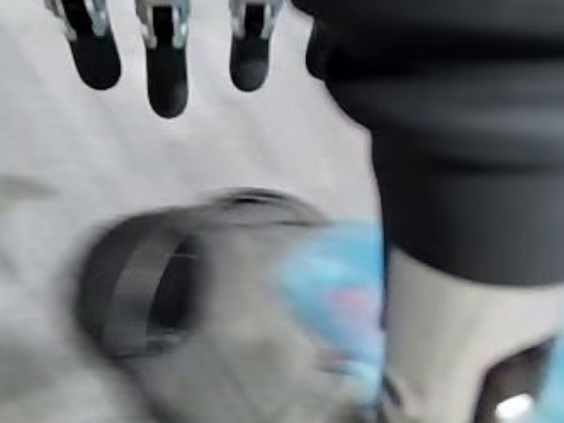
* **the surface at (92, 219) depth from viewpoint:** 588 millimeters.
* **depth reading for the surface at (180, 135):** 672 millimeters.
* **camera proximity the surface at (439, 67) vs the surface at (451, 420):** The surface at (439, 67).
* **camera range to the surface at (77, 21):** 146 millimeters.
* **the surface at (517, 321) vs the surface at (39, 366) closest:** The surface at (517, 321).
